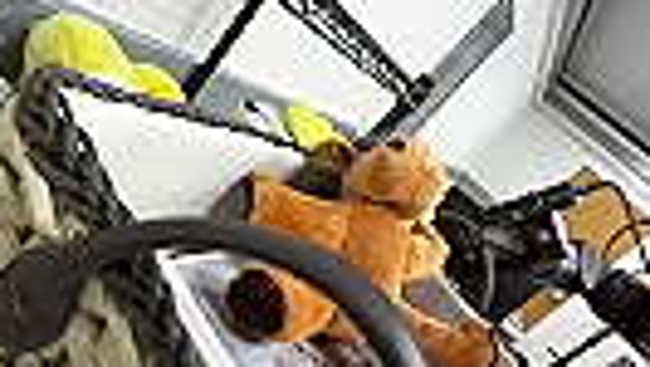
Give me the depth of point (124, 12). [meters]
0.60 metres

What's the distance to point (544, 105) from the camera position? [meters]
3.52 metres

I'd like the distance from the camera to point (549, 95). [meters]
3.54 metres

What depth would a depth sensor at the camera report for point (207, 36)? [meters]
0.73 metres

